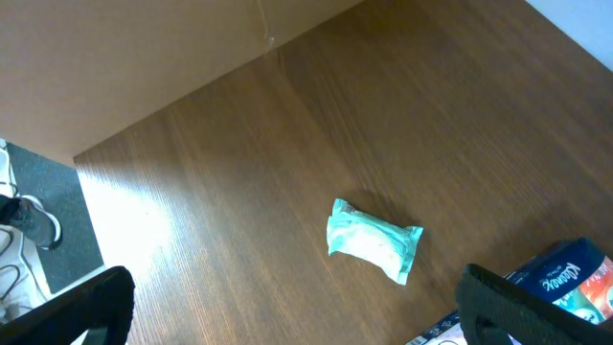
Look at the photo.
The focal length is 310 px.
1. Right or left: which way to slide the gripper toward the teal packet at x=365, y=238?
right
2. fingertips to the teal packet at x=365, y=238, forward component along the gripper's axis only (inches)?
9.6
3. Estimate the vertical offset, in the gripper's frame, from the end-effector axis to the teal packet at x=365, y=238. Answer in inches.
down by 6.8
